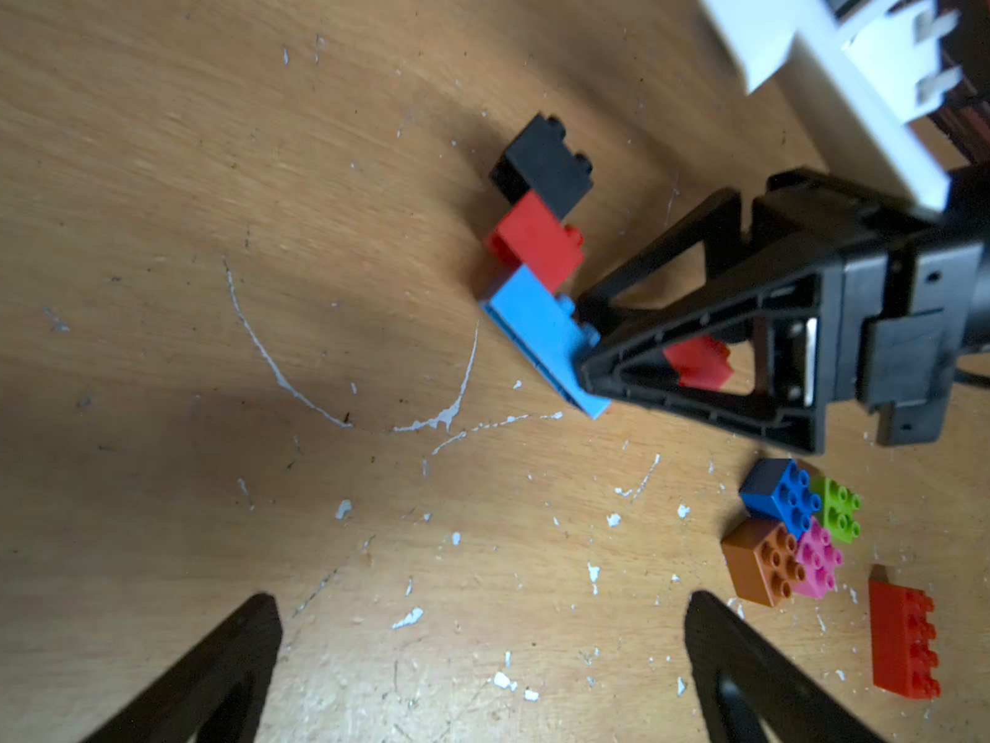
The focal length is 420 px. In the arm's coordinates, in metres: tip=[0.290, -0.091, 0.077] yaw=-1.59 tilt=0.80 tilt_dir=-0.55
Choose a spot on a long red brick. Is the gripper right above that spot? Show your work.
Long red brick: pixel (903, 643)
Going straight down, the gripper lands at: (385, 554)
Offset right in the image ≈ 0.344 m
Offset up in the image ≈ -0.078 m
Image right, in the arm's axes = (cos(yaw), sin(yaw)) = (cos(-1.59), sin(-1.59)) = (-0.019, -1.000)
Image up, in the arm's axes = (-sin(yaw), cos(yaw)) = (1.000, -0.019)
Move = offset right × image right + offset up × image up = 0.344 × (-0.019, -1.000) + (-0.078) × (1.000, -0.019) = (-0.085, -0.343) m
Target = tip + move = (0.290, -0.091) + (-0.085, -0.343) = (0.205, -0.434) m
Length of the move = √((-0.085)² + (-0.343)²) = 0.353 m
Lined up (within 0.02 m)? 0.353 ≥ 0.02, so no
